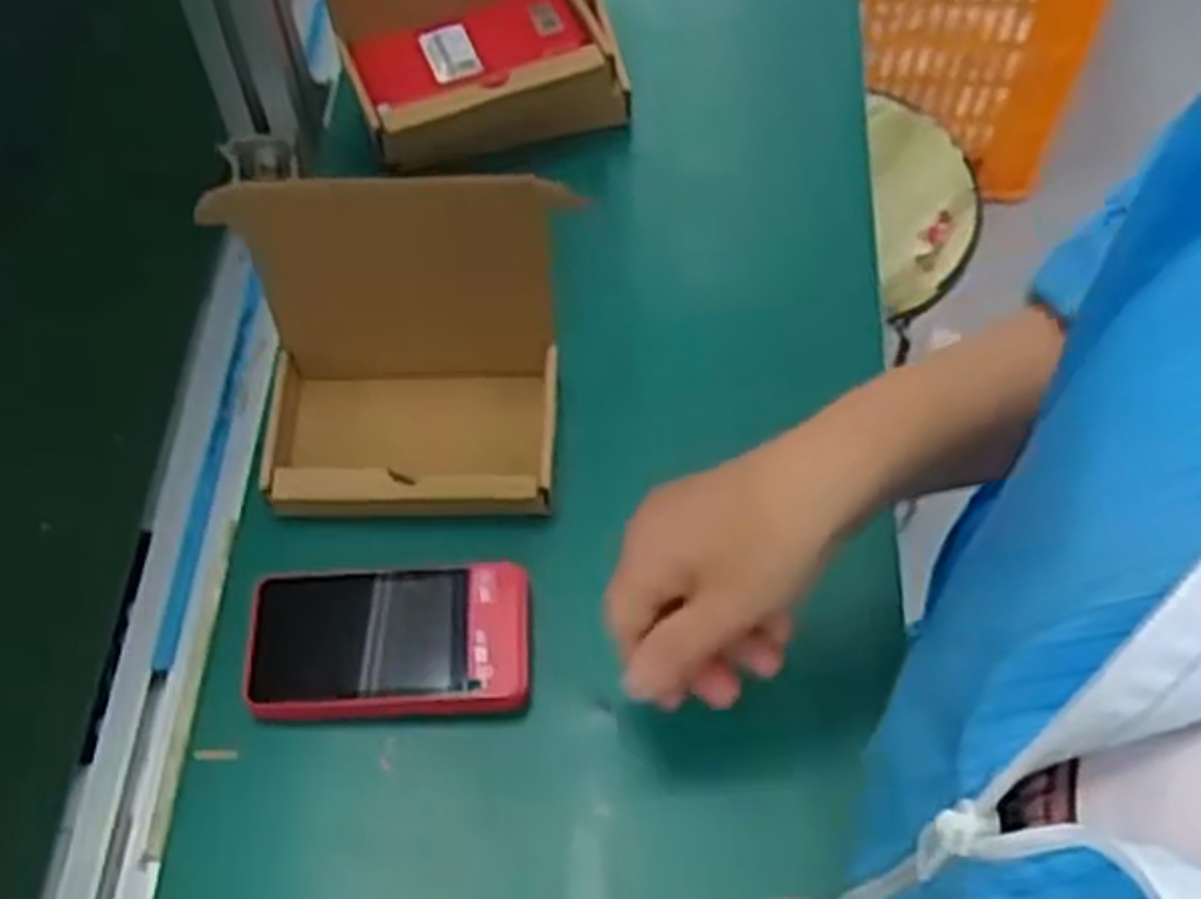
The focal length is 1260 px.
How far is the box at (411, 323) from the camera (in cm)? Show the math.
Endpoints: (196, 204), (580, 201)
Real size ~ 16.9 cm
Apparent size = sqrt((580 - 196)**2 + (204 - 201)**2) = 384 px
Depth = focal length * real size / apparent size = 1260 * 16.9 / 384 = 55.5 cm
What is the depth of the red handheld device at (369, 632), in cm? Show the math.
Endpoints: (247, 649), (530, 637)
Real size ~ 12.1 cm
Apparent size = sqrt((530 - 247)**2 + (649 - 637)**2) = 283 px
Depth = focal length * real size / apparent size = 1260 * 12.1 / 283 = 53.9 cm
